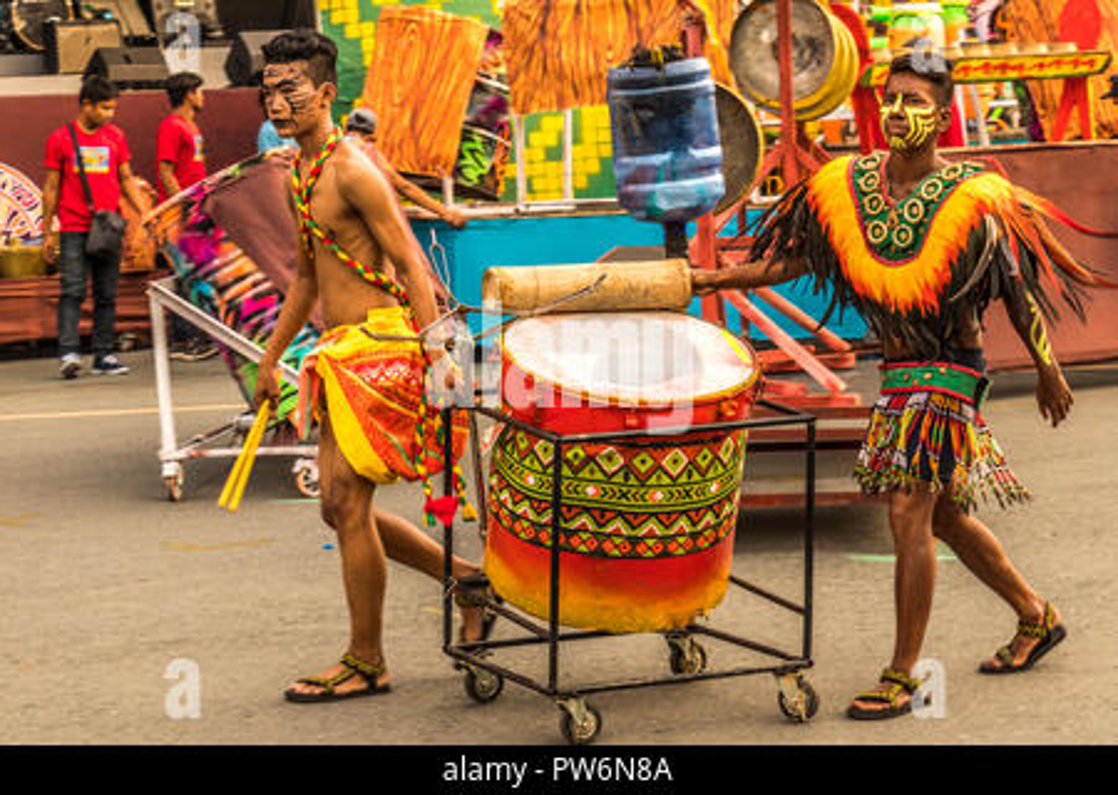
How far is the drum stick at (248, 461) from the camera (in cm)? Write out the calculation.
Opposite edges: (271, 400), (225, 509)
Real span ~ 37.4 cm
Span in the image = sqrt((271 - 225)**2 + (509 - 400)**2) = 118 px
Focal length ~ 1850 px
Distance from the camera = focal length * real span / span in the image = 1850 * 37.4 / 118 = 586.4 cm
